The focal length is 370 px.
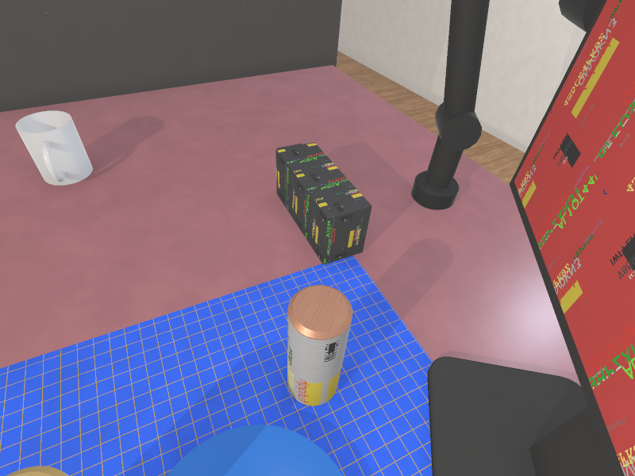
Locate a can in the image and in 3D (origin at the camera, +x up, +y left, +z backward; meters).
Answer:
[317, 343], at (-0.082, 0.000, -0.289)

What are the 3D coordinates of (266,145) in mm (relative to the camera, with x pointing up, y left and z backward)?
(182, 101, -733)

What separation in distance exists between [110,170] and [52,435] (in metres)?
0.440

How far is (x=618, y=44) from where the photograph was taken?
0.976ft

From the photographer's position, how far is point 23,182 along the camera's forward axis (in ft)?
1.990

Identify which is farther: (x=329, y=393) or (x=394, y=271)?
(x=394, y=271)

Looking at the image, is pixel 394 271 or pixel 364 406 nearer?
pixel 364 406

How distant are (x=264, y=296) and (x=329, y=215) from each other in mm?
130

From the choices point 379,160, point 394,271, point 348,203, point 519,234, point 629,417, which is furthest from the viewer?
point 379,160

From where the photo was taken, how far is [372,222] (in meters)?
0.586

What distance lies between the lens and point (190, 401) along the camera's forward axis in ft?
1.223

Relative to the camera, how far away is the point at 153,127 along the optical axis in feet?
2.489

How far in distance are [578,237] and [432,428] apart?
0.218 m

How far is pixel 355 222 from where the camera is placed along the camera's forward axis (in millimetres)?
483

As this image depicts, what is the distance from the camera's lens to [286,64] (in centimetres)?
100.3

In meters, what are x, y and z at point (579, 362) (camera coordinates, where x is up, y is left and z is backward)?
(-0.096, -0.200, -0.285)

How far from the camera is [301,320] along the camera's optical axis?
292 millimetres

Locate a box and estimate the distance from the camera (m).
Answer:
(321,201), 0.475 m

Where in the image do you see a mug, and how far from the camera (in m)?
[55,147], 0.566 m
